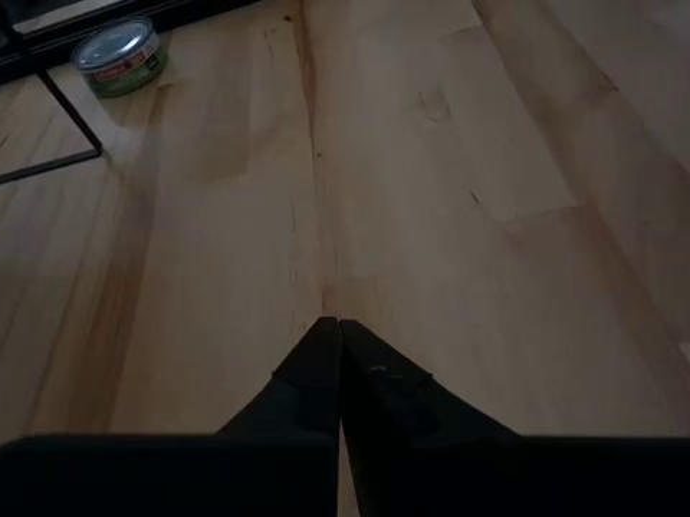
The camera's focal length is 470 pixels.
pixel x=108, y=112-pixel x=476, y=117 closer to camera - Pixel x=476, y=117
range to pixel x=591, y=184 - 25.5 cm
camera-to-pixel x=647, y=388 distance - 18.9 cm
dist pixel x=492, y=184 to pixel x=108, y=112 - 34.8 cm
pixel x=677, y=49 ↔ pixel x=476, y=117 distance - 12.7 cm
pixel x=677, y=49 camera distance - 30.5 cm
